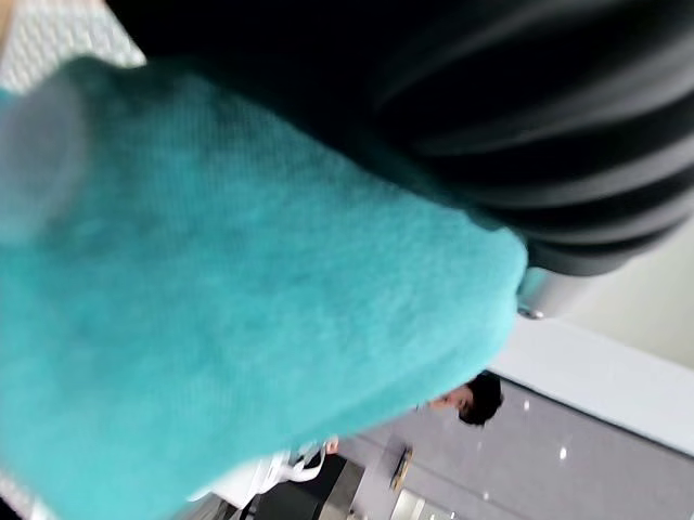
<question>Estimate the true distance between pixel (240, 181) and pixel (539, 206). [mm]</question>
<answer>approximately 62 mm</answer>
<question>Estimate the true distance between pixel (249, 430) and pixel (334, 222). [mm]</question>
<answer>approximately 58 mm</answer>
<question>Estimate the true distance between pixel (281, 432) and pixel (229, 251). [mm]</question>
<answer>approximately 52 mm</answer>
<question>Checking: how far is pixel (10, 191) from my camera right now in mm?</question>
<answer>approximately 61 mm</answer>
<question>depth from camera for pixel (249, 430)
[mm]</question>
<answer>approximately 85 mm</answer>
